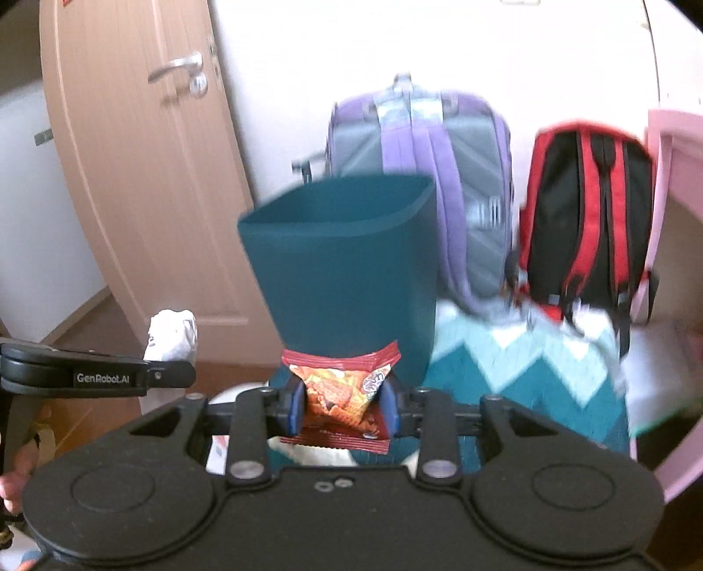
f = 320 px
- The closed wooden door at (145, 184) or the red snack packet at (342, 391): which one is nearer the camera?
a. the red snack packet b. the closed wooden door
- a
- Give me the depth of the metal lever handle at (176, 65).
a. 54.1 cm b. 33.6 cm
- a
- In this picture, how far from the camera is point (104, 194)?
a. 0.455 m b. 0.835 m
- b
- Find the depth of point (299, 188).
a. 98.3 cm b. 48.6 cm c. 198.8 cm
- b
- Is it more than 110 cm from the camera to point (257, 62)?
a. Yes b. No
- b
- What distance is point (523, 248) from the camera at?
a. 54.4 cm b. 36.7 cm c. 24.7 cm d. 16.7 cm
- a
